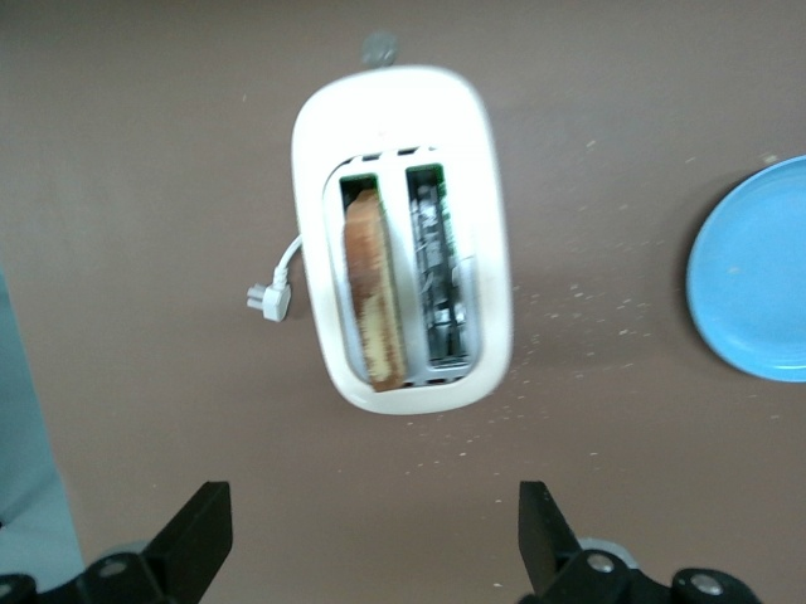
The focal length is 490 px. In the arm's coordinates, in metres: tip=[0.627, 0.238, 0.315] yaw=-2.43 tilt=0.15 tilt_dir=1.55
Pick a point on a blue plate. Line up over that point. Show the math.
Blue plate: pixel (748, 254)
Going straight down, the gripper lands at: (416, 353)
Error right in the picture: about 0.287 m
Error up in the picture: about 0.046 m
Picture right, in the arm's axes = (cos(yaw), sin(yaw)) = (cos(-2.43), sin(-2.43)) = (-0.757, -0.653)
Picture up, in the arm's axes = (-sin(yaw), cos(yaw)) = (0.653, -0.757)
Move = error right * picture right + error up * picture up = 0.287 * (-0.757, -0.653) + 0.046 * (0.653, -0.757) = (-0.187, -0.222) m
New position = tip + move = (0.627, 0.238) + (-0.187, -0.222) = (0.440, 0.016) m
Length of the move = sqrt((-0.187)^2 + (-0.222)^2) = 0.290 m
Lined up before the move (within 0.02 m)? 0.290 >= 0.02, so no
